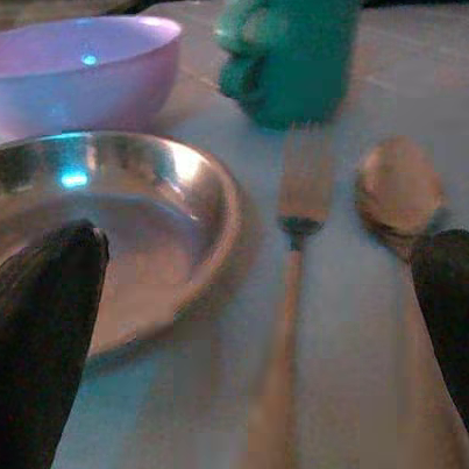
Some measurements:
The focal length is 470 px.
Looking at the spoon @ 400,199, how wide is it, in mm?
46
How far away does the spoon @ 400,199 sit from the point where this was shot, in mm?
210
